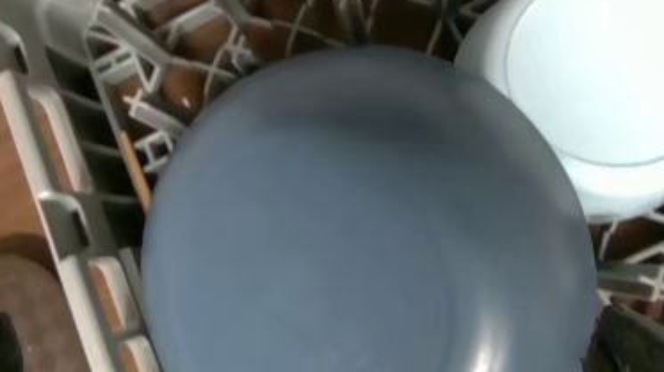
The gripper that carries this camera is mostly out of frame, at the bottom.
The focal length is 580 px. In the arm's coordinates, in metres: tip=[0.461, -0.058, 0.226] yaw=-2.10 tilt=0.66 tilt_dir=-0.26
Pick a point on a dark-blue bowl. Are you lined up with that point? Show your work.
Dark-blue bowl: pixel (351, 258)
Going straight down, the gripper lands at: (359, 309)
Error right in the image ~ -0.003 m
Error up in the image ~ 0.018 m
Image right, in the arm's axes = (cos(yaw), sin(yaw)) = (cos(-2.10), sin(-2.10)) = (-0.505, -0.863)
Image up, in the arm's axes = (-sin(yaw), cos(yaw)) = (0.863, -0.505)
Move = error right * image right + error up * image up = -0.003 * (-0.505, -0.863) + 0.018 * (0.863, -0.505) = (0.017, -0.007) m
Goal = tip + move = (0.461, -0.058) + (0.017, -0.007) = (0.478, -0.065) m
Length of the move = sqrt(0.017**2 + (-0.007)**2) = 0.018 m
Lined up (within 0.02 m)? 0.018 < 0.02, so yes
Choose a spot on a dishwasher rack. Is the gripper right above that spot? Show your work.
Dishwasher rack: pixel (22, 9)
Going straight down, the gripper lands at: (359, 309)
Error right in the image ~ -0.182 m
Error up in the image ~ 0.149 m
Image right, in the arm's axes = (cos(yaw), sin(yaw)) = (cos(-2.10), sin(-2.10)) = (-0.505, -0.863)
Image up, in the arm's axes = (-sin(yaw), cos(yaw)) = (0.863, -0.505)
Move = error right * image right + error up * image up = -0.182 * (-0.505, -0.863) + 0.149 * (0.863, -0.505) = (0.220, 0.082) m
Goal = tip + move = (0.461, -0.058) + (0.220, 0.082) = (0.681, 0.024) m
Length of the move = sqrt(0.220**2 + 0.082**2) = 0.235 m
Lined up (within 0.02 m)? 0.235 >= 0.02, so no
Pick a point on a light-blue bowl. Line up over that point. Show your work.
Light-blue bowl: pixel (613, 72)
Going straight down, the gripper lands at: (359, 309)
Error right in the image ~ 0.098 m
Error up in the image ~ 0.090 m
Image right, in the arm's axes = (cos(yaw), sin(yaw)) = (cos(-2.10), sin(-2.10)) = (-0.505, -0.863)
Image up, in the arm's axes = (-sin(yaw), cos(yaw)) = (0.863, -0.505)
Move = error right * image right + error up * image up = 0.098 * (-0.505, -0.863) + 0.090 * (0.863, -0.505) = (0.028, -0.130) m
Goal = tip + move = (0.461, -0.058) + (0.028, -0.130) = (0.489, -0.188) m
Length of the move = sqrt(0.028**2 + (-0.130)**2) = 0.133 m
Lined up already (within 0.02 m)? 0.133 >= 0.02, so no
